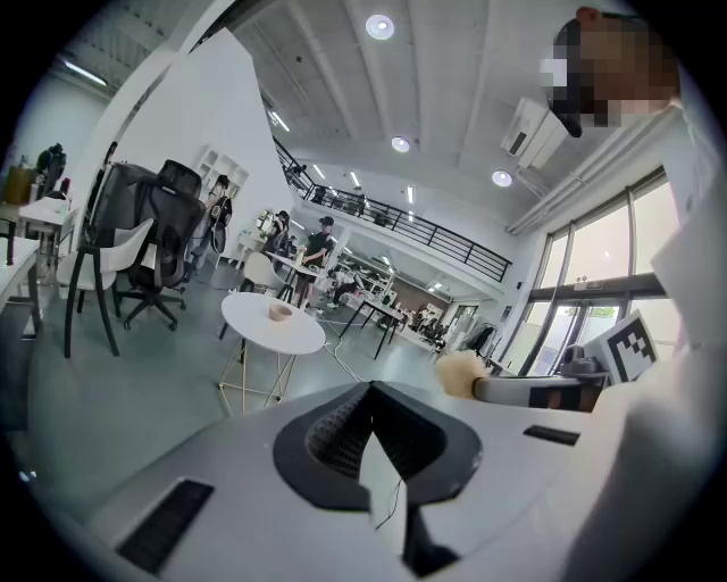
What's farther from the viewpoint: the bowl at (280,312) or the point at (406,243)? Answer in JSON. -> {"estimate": "point at (406,243)"}
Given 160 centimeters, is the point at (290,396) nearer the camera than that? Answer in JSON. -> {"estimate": true}
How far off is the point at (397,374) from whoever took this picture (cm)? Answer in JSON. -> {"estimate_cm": 236.9}
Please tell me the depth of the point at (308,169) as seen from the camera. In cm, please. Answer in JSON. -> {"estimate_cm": 561.0}
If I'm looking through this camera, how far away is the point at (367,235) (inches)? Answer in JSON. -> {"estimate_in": 205.1}
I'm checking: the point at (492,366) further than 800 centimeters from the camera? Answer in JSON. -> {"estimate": false}
